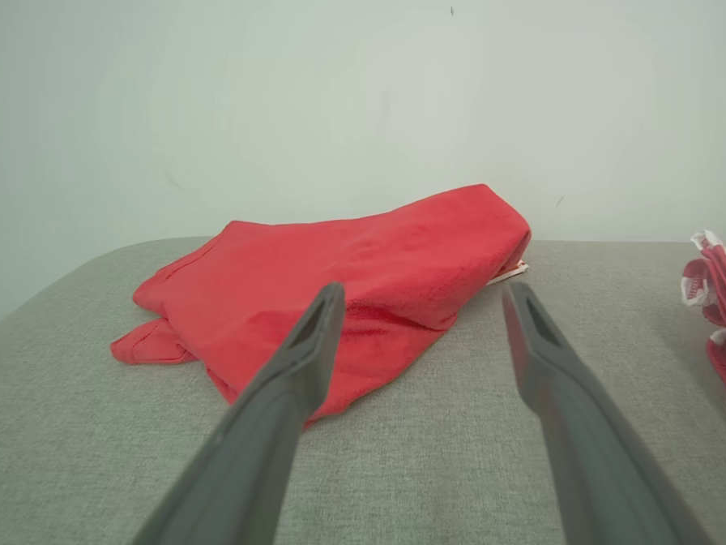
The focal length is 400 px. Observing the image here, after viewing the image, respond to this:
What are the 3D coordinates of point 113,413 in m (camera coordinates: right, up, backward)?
(-0.148, -0.084, -0.249)

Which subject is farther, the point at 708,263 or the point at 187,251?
the point at 187,251

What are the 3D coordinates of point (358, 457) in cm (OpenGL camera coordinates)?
(-0.2, -9.8, -20.8)

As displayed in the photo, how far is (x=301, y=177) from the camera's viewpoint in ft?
1.994

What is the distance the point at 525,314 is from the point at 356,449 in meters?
0.150

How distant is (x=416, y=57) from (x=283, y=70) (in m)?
0.178

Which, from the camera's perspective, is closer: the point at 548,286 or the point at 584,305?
the point at 584,305

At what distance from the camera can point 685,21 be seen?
0.455 metres

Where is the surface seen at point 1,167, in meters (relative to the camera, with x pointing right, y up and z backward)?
(-0.550, 0.160, -0.654)

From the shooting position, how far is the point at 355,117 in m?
0.560

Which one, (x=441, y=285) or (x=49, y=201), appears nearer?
(x=441, y=285)

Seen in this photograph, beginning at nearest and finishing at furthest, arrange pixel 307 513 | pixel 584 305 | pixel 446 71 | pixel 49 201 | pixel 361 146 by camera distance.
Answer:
1. pixel 307 513
2. pixel 584 305
3. pixel 446 71
4. pixel 361 146
5. pixel 49 201

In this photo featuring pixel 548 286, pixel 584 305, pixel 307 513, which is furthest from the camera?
pixel 548 286

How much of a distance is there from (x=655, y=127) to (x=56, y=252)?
965 millimetres

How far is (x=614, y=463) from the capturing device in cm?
6.0

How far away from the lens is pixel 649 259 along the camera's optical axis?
0.381 m

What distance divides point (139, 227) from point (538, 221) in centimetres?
63.4

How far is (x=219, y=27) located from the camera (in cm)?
53.4

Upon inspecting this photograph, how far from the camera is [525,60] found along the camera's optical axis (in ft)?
1.647

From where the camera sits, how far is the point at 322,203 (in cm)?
62.1

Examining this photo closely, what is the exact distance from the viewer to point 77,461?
22.2cm

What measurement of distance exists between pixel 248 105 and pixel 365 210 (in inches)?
8.50

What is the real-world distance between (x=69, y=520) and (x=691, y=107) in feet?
2.512
